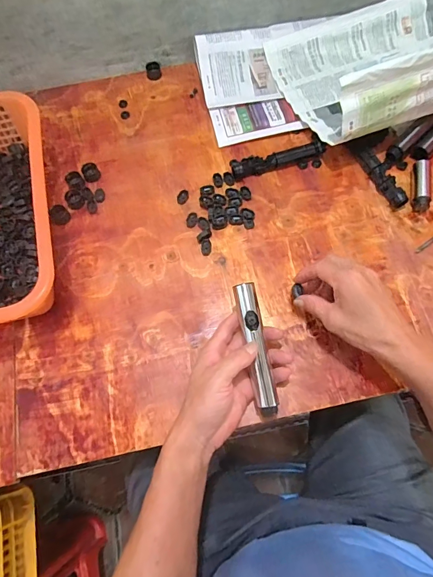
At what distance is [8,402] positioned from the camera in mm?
456

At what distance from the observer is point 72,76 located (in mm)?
630

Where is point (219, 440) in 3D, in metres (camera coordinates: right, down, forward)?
(0.003, 0.166, 0.406)

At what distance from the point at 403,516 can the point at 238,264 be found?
1.306 ft

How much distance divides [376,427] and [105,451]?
1.228 feet

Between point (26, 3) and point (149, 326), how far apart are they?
1.591 ft

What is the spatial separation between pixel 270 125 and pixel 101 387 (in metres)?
0.460

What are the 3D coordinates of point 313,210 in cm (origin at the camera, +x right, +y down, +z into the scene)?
(14.0, -11.4, 53.7)

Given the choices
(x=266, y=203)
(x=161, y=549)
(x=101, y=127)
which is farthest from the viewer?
(x=101, y=127)

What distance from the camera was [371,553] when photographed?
1.170 ft

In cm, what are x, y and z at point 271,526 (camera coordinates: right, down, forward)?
(7.0, 30.4, 47.2)

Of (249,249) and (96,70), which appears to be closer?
(249,249)

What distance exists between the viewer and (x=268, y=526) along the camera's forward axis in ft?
1.553

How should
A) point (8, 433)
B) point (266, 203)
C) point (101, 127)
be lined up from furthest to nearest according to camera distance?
point (101, 127), point (266, 203), point (8, 433)

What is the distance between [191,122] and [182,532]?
1.842ft

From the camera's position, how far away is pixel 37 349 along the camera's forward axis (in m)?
0.479

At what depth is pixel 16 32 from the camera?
1.792 feet

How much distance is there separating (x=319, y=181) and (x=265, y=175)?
0.081m

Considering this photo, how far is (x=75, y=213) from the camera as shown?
544mm

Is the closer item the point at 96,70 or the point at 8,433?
the point at 8,433

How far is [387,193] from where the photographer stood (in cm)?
53.2

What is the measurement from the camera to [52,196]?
1.855ft

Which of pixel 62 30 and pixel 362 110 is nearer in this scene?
pixel 362 110
